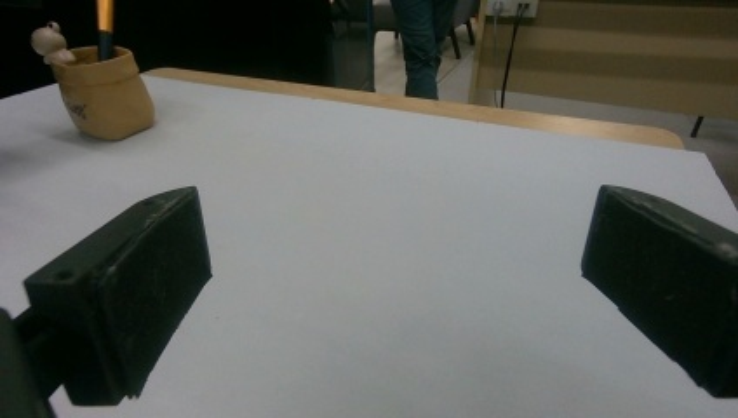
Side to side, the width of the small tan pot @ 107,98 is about 0.075 m.
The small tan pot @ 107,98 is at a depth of 0.368 m.
